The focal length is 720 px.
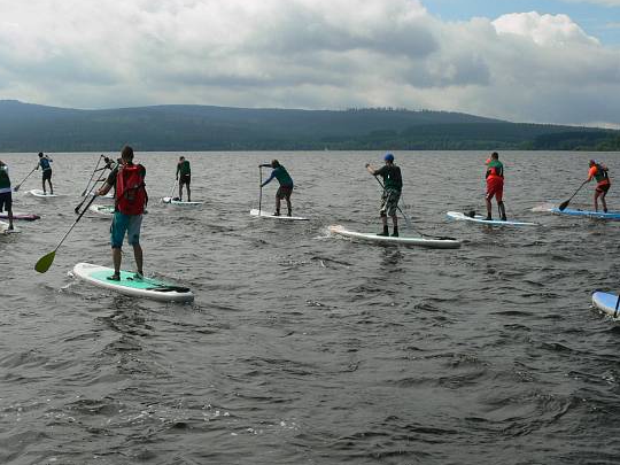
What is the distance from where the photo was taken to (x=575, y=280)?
57.6 feet

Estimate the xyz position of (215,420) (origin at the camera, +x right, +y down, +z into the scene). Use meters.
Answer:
(-1.10, 2.17, 8.32)

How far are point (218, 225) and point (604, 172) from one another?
1702cm

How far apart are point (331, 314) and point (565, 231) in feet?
54.8

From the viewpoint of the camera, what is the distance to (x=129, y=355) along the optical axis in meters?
10.9

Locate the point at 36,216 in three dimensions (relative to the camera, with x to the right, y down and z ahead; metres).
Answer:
(-11.52, -0.67, 29.71)

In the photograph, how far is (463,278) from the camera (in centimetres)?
1776

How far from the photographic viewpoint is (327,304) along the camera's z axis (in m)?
14.6

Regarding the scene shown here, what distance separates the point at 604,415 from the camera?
8717 mm

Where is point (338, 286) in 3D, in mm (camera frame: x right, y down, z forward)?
(636, 1233, 16534)

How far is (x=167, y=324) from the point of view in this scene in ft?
42.2

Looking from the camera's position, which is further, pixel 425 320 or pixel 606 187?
pixel 606 187

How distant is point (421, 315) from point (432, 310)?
50 cm

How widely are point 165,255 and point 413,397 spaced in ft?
43.3

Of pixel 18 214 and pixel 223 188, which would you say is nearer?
pixel 18 214

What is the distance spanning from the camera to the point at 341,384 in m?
9.71

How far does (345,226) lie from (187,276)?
39.0 ft

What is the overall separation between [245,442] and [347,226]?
69.9 ft

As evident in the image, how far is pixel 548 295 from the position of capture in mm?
15752

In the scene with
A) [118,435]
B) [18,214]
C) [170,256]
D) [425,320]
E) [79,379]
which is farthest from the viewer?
[18,214]

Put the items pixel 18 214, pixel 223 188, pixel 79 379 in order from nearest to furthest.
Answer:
pixel 79 379, pixel 18 214, pixel 223 188

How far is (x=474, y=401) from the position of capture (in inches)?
361

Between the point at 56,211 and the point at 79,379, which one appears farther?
the point at 56,211
